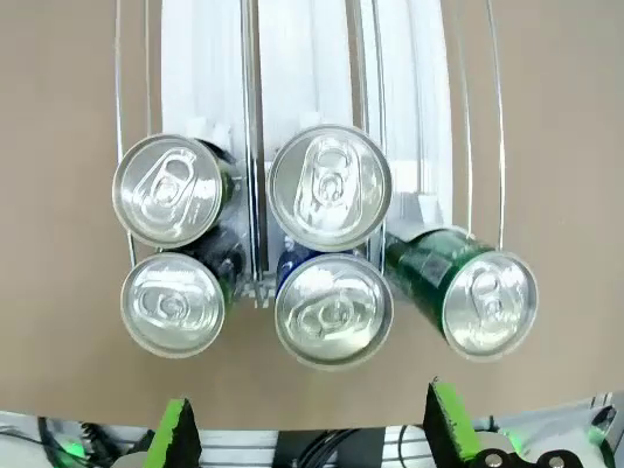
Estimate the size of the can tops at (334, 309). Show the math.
Physical size: about 5.1 cm
Edges: (274, 315), (392, 305)
Size in the image = sqrt((392 - 274)^2 + (315 - 305)^2) = 118 px
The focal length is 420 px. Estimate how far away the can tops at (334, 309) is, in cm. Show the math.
Distance = focal length * physical size / size in the image = 420 * 5.1 / 118 = 18.2 cm
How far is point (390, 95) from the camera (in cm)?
28.1
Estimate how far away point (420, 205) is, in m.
0.263
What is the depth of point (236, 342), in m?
0.338
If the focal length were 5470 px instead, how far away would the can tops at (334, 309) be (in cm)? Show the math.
Distance = focal length * physical size / size in the image = 5470 * 5.1 / 118 = 236.4 cm
